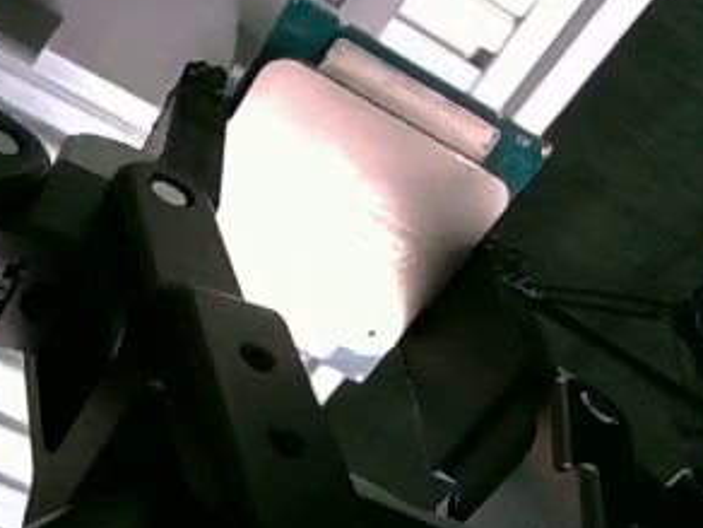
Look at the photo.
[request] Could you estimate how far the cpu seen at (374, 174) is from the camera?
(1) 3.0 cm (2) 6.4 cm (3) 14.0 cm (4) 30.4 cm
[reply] (3)
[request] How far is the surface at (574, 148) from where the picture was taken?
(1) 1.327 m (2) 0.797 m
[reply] (1)
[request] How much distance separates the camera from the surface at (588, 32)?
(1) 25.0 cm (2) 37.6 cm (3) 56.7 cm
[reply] (2)
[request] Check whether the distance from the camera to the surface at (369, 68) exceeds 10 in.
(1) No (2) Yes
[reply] (1)
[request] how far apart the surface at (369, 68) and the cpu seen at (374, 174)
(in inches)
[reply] 0.6 in
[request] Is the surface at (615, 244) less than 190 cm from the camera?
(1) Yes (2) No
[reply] (1)
